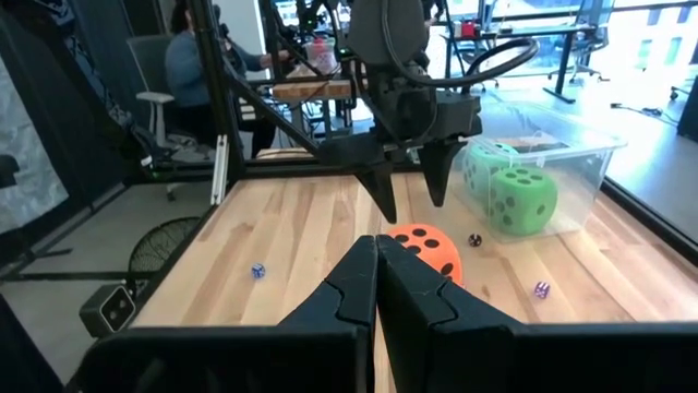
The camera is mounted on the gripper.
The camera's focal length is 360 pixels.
<question>Taking min over x of the image's centre point and the bright green die near (x=525, y=189), which would be picked, the centre or the object?</question>
<answer>the centre</answer>
<question>Would the left arm have the shorter reach to the tiny purple die near (x=541, y=290), if arms stood at the photo's left and right edges?</question>
<answer>no</answer>
<question>Stitching this image onto the right end of a panorama, would the tiny purple die near (x=541, y=290) sit nearer the stitch line than the far edge?</question>
<answer>no</answer>
